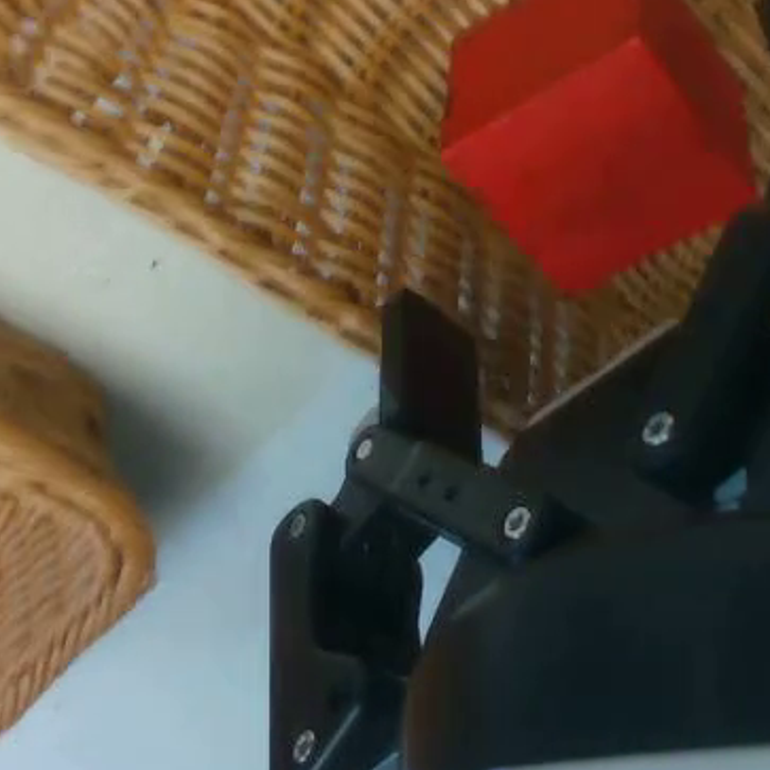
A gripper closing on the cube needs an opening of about three inches.
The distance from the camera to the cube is ten inches.
